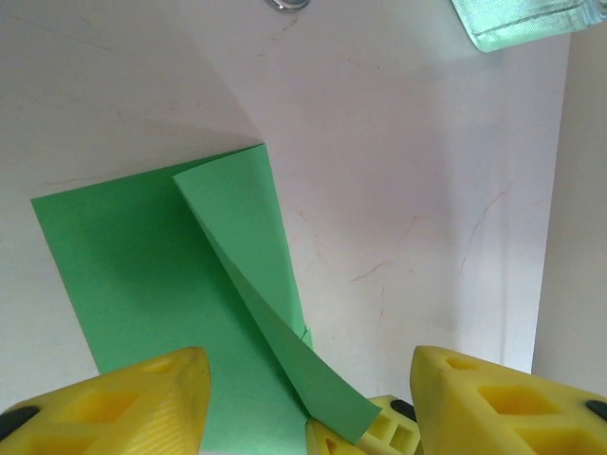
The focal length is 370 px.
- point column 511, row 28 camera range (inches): 12.0
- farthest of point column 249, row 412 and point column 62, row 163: point column 249, row 412
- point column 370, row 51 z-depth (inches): 8.9
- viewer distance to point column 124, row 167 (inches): 5.3
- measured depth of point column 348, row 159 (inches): 8.7
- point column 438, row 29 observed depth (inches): 11.1
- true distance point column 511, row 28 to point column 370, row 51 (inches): 6.4
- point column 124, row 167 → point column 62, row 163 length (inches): 0.8
